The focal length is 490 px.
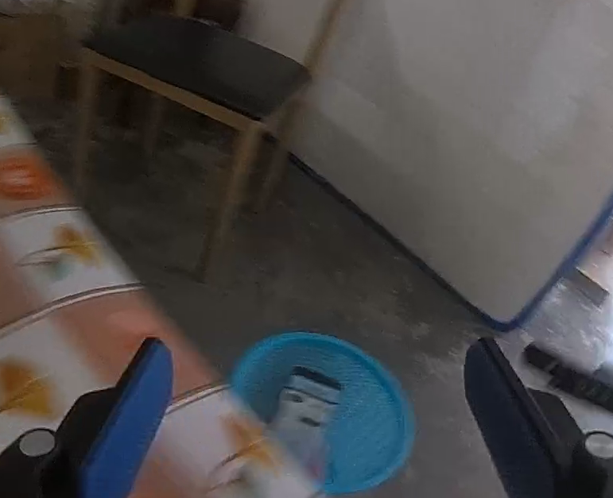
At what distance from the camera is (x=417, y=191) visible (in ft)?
4.210

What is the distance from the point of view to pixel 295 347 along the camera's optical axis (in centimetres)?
72.3

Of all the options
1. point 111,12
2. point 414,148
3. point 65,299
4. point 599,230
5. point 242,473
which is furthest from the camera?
point 111,12

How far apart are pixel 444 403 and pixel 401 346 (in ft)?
0.532

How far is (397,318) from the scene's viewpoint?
1.141m

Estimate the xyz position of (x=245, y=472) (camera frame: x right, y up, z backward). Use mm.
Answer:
(-34, -124, -251)

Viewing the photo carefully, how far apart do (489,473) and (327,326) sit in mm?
464

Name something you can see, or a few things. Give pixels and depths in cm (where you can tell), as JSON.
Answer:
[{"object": "table", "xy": [11, 295], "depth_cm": 27.2}, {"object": "round blue plastic mesh basket", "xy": [377, 407]}, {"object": "pale blue carton", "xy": [305, 407], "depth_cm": 73.5}]

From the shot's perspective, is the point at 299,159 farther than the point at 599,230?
Yes

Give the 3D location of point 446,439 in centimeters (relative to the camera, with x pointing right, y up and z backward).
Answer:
(27.7, -38.2, -90.1)

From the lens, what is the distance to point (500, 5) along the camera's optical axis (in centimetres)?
102.1

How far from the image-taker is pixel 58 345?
0.261m

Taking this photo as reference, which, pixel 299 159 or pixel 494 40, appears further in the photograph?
pixel 299 159

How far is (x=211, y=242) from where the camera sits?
954 millimetres

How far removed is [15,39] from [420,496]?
1.482m

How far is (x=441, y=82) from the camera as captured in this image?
1165 mm

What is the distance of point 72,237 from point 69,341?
0.341 feet

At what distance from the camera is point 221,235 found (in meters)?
0.945
